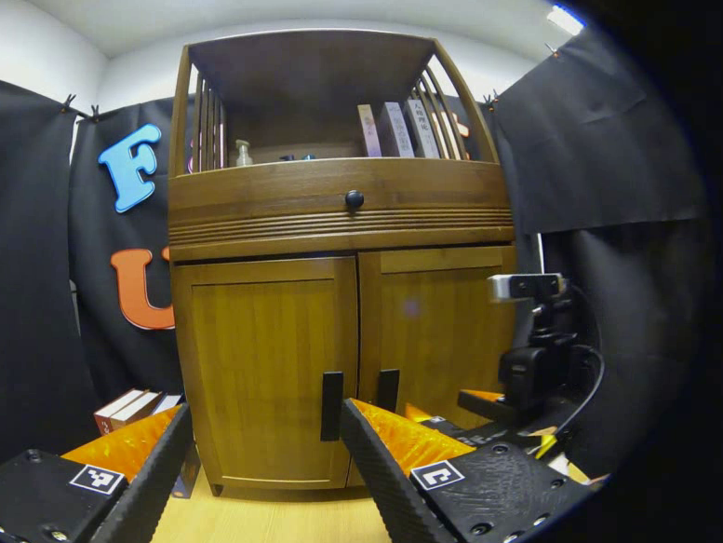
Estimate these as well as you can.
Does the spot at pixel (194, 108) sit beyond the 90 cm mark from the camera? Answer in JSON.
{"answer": false}
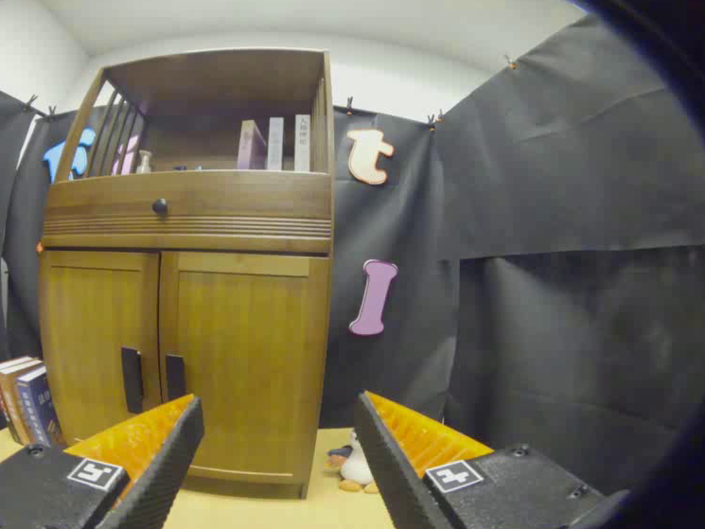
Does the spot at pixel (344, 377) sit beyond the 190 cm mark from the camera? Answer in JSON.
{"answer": false}
